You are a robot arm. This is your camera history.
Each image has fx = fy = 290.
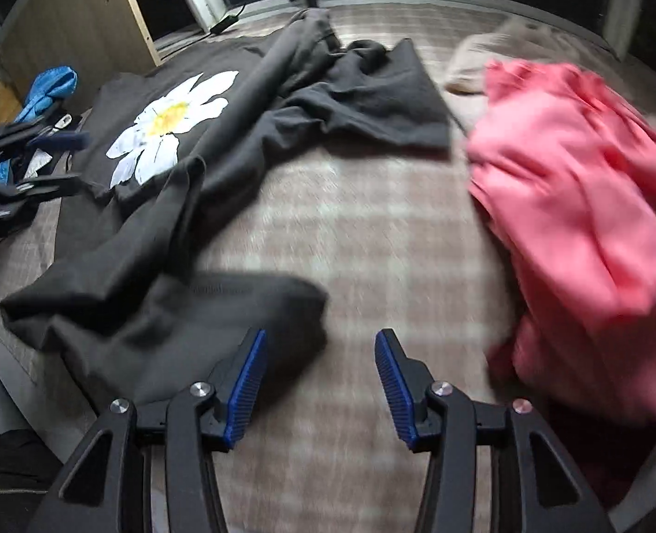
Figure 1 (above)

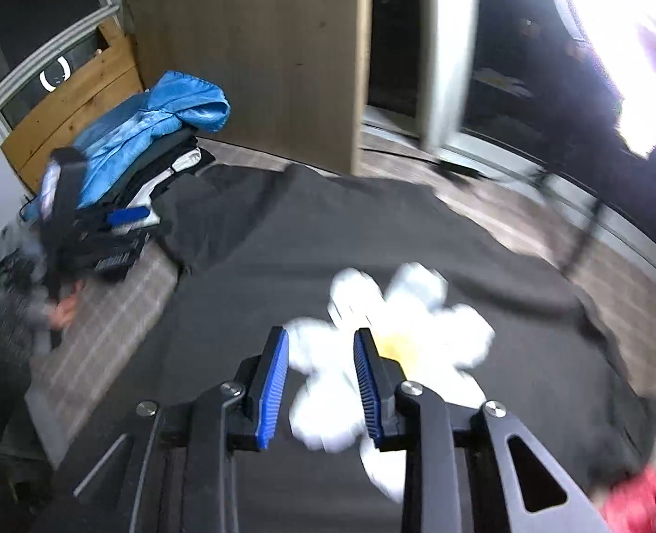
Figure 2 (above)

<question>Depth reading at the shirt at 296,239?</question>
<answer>approximately 11.8 inches</answer>
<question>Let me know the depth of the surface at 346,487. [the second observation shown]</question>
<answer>approximately 6.7 inches</answer>
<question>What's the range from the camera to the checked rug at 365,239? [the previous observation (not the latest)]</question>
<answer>approximately 6.3 inches</answer>
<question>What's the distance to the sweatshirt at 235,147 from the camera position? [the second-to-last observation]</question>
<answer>approximately 7.1 inches</answer>
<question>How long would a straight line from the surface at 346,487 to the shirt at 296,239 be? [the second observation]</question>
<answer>approximately 9.7 inches</answer>
